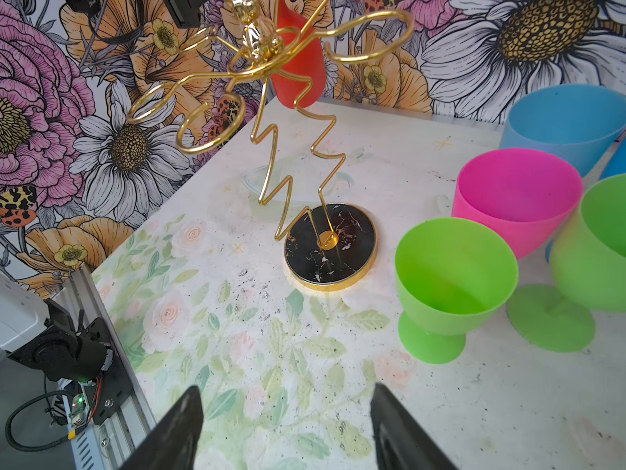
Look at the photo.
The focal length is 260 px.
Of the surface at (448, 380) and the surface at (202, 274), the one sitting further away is the surface at (202, 274).
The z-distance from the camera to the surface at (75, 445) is 36.7 cm.
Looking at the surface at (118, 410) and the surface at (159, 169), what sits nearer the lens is the surface at (118, 410).
